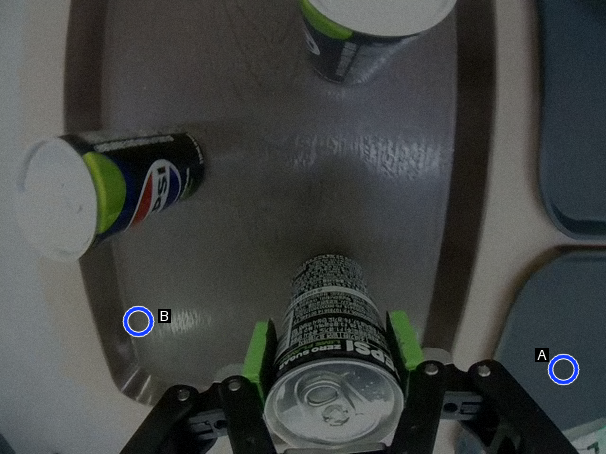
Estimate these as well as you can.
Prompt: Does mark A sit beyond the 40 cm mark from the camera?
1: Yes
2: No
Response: 2: No

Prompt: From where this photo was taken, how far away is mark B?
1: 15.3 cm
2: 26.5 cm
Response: 2: 26.5 cm

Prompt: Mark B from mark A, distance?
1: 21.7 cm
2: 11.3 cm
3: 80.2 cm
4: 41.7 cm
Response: 4: 41.7 cm

